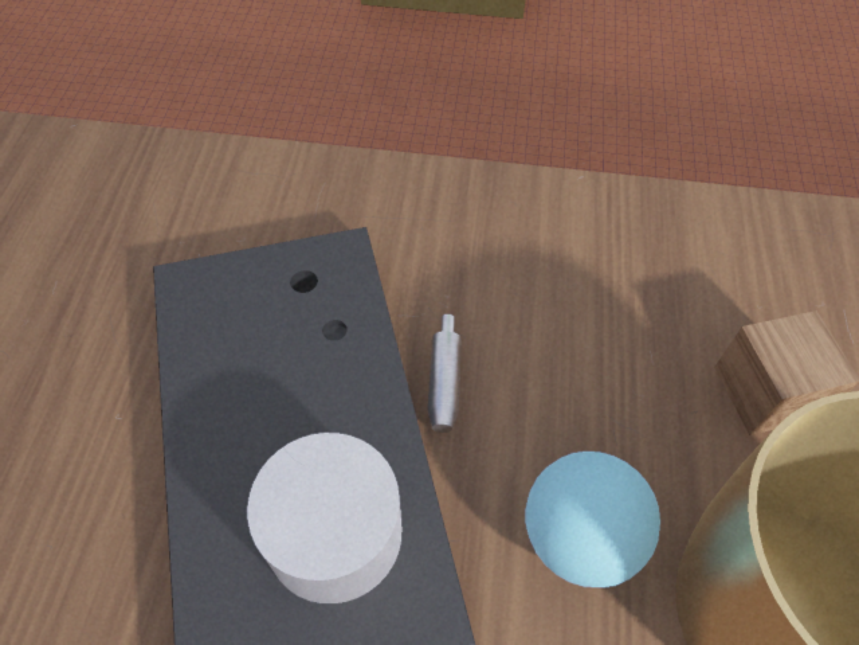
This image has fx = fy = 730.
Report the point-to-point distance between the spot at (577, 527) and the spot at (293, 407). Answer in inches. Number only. 4.3
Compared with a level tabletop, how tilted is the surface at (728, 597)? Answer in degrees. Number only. 89
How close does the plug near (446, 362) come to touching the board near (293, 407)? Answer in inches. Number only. 0.2
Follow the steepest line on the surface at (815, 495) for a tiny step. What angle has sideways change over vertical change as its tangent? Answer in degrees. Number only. 7
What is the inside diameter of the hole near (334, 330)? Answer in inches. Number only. 0.4
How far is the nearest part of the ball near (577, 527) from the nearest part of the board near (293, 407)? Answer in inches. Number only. 1.0
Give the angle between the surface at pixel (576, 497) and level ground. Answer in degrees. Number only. 23
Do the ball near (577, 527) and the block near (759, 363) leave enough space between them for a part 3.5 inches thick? No.
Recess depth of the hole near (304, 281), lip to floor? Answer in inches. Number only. 0.5
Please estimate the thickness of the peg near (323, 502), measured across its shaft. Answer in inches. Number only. 1.8
